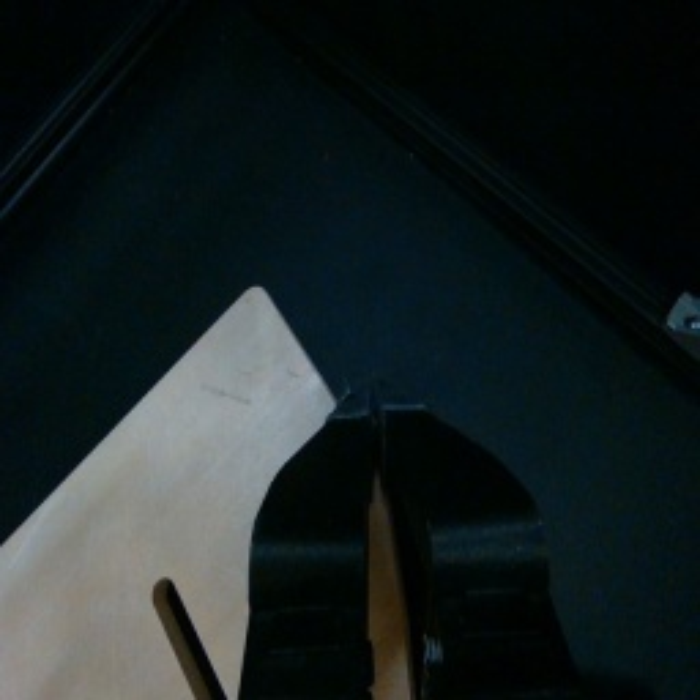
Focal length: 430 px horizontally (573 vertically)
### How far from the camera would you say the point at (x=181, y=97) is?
Roughly 32.4cm from the viewpoint.

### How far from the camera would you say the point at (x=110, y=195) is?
Roughly 30.7cm from the viewpoint.

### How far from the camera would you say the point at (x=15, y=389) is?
Roughly 27.7cm from the viewpoint.

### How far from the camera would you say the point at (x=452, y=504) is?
Roughly 7.7cm from the viewpoint.

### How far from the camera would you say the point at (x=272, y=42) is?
Roughly 32.7cm from the viewpoint.

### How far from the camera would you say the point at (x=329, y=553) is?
Roughly 7.1cm from the viewpoint.

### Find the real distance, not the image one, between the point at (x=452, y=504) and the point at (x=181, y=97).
~33.1cm

